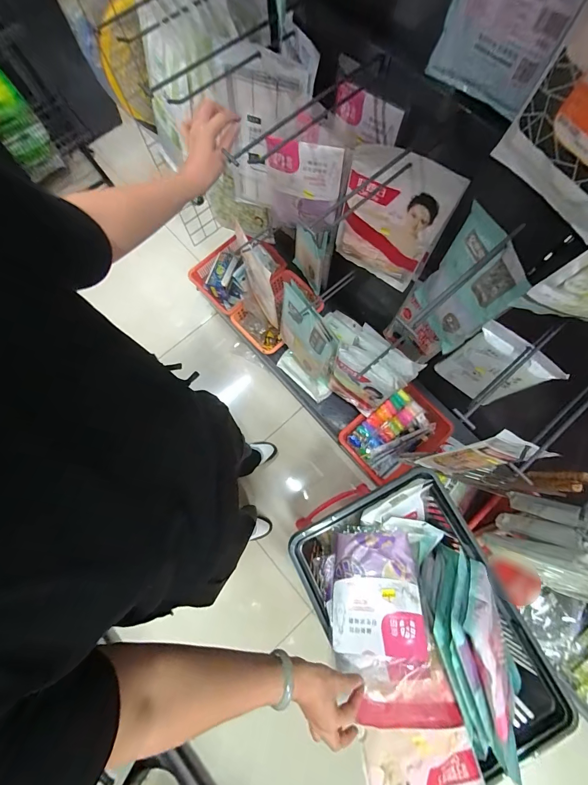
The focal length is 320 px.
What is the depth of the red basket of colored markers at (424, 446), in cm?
113.7
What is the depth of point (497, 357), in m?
0.634
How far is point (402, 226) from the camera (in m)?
0.599
